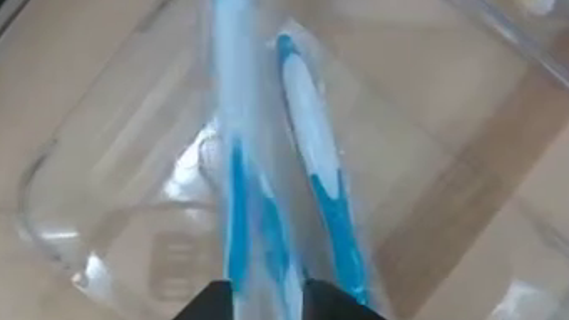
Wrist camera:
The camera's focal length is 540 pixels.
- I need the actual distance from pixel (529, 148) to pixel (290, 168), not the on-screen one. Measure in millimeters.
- 101 millimetres
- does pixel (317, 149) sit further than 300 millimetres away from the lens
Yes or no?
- no
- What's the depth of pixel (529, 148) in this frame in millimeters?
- 239 millimetres
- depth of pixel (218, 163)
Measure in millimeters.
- 230 millimetres
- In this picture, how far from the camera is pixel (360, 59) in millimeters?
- 238 millimetres
